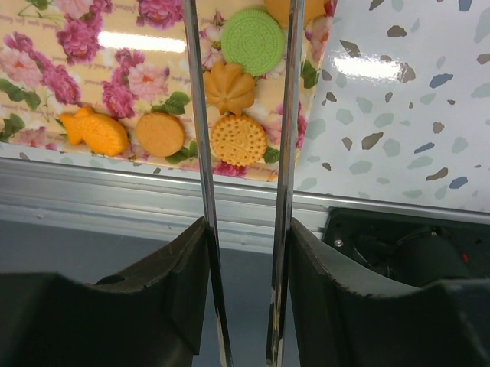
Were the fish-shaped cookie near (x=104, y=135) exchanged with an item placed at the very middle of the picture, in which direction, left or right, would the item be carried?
left
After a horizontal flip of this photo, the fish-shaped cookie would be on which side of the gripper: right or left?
right
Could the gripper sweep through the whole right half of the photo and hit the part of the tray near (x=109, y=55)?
no
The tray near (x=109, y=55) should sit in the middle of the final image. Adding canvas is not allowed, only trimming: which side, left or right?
right
